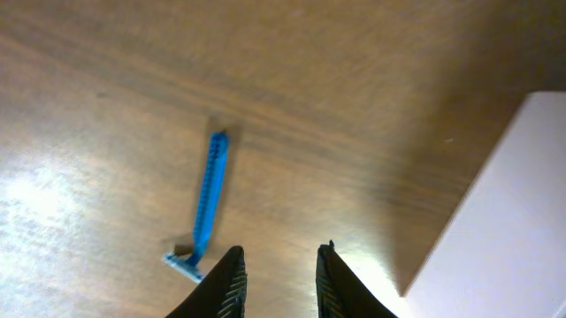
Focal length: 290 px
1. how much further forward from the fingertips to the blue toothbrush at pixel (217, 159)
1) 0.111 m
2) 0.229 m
1) 0.111 m
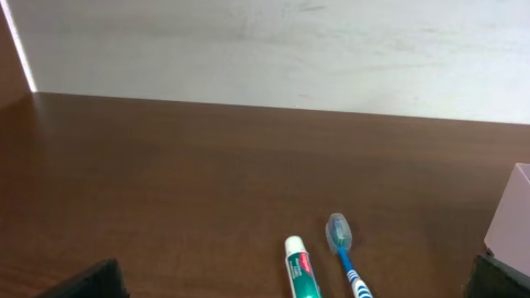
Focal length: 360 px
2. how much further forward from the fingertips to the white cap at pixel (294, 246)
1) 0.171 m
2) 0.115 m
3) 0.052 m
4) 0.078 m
1) 0.171 m
